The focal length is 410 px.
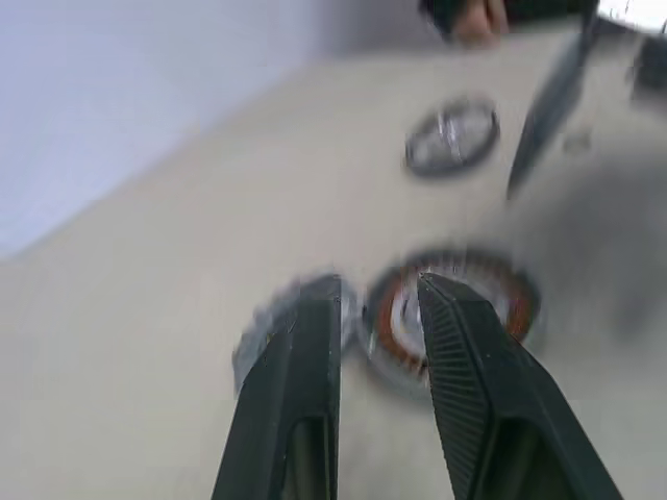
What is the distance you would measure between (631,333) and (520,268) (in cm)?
5.5

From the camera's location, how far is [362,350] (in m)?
0.210

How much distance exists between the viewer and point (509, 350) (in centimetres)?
6.7

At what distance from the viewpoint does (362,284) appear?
24.3 cm

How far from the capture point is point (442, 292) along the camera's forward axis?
8.4 cm

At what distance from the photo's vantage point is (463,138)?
0.347 metres

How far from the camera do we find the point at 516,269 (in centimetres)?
20.6

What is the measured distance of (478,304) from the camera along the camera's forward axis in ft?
0.252

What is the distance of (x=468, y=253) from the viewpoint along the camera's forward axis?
0.227 m

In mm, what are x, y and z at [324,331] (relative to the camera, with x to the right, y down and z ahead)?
(-2, 14, 72)

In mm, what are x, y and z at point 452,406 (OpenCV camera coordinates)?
(21, 28, 74)

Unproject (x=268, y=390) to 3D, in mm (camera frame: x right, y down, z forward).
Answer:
(-10, 21, 63)

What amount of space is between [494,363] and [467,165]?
10.82 inches

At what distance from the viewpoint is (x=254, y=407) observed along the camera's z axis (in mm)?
62

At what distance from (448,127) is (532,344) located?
0.250m

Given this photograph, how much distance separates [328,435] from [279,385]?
1.0cm

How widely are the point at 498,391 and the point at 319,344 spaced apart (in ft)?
0.095

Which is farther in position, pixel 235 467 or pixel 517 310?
pixel 517 310
